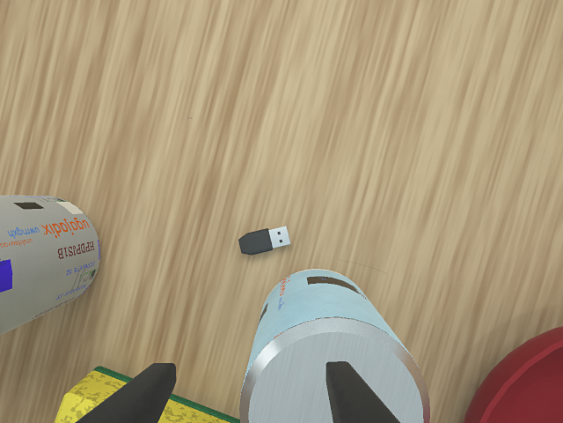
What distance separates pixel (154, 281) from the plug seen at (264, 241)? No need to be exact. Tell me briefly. Best guess: 80 millimeters.
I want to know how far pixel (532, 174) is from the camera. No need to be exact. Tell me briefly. Somewhere near 248 millimeters.
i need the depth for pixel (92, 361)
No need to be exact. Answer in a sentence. It's roughly 259 millimeters from the lens.
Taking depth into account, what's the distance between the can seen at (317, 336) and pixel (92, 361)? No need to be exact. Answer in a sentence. That's roughly 190 millimeters.
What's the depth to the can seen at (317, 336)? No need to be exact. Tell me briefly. 143 millimeters.
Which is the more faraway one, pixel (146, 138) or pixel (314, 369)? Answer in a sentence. Pixel (146, 138) is further.
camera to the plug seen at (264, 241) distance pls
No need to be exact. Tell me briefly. Roughly 244 millimeters.
